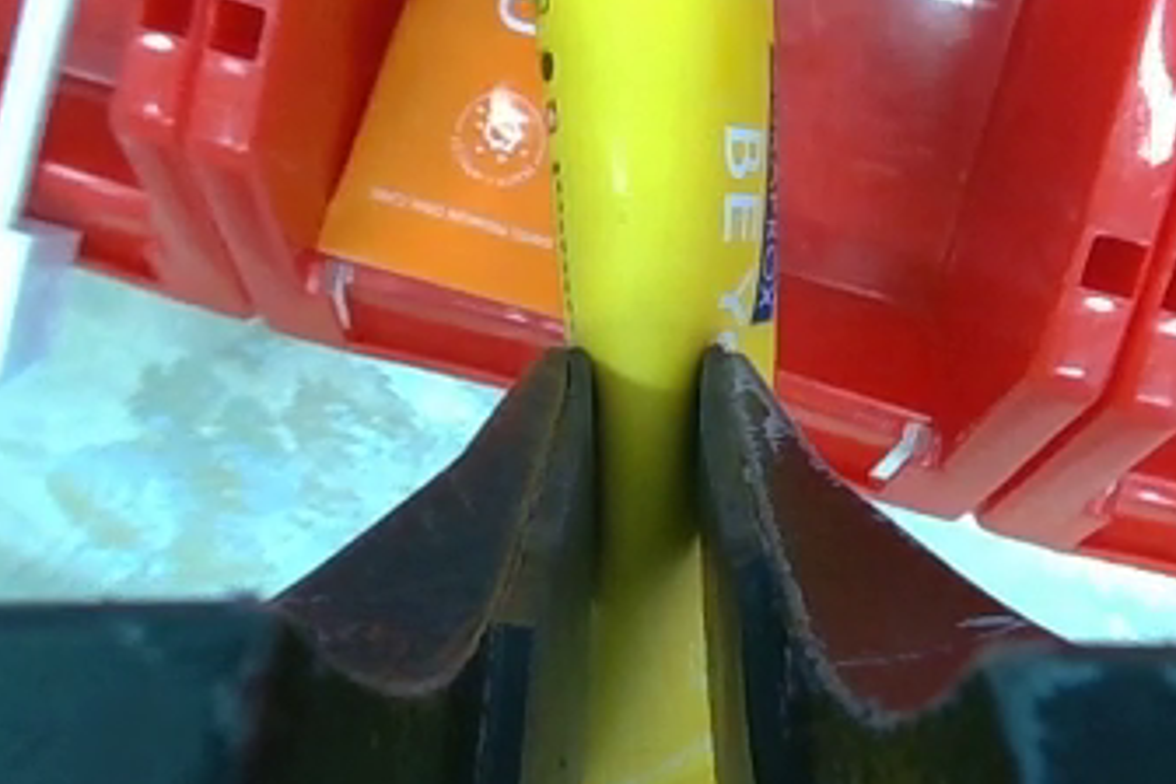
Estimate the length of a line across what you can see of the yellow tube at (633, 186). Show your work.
Real size ≈ 2.4 cm
Edges: (554, 192), (770, 177)
Size in pixels = sqrt((770 - 554)^2 + (192 - 177)^2) = 217 px
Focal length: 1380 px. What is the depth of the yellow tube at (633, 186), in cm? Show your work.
Depth = focal length * real size / size in pixels = 1380 * 2.4 / 217 = 15.3 cm
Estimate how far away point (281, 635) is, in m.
0.037
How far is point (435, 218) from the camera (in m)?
0.208
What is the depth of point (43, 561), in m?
0.278
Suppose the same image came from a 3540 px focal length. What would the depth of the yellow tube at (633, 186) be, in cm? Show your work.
Depth = focal length * real size / size in pixels = 3540 * 2.4 / 217 = 39.2 cm
